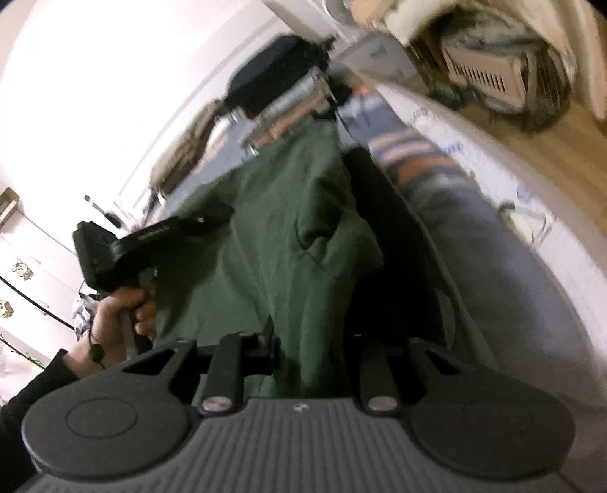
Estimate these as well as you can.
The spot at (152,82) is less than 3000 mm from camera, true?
yes
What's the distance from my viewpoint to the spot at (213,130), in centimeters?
132.6 cm
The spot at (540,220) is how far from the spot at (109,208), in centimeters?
233.1 cm
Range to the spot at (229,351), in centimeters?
8.2 cm
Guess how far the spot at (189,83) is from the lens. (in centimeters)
135.7 cm
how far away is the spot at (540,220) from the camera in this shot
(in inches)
6.6 in
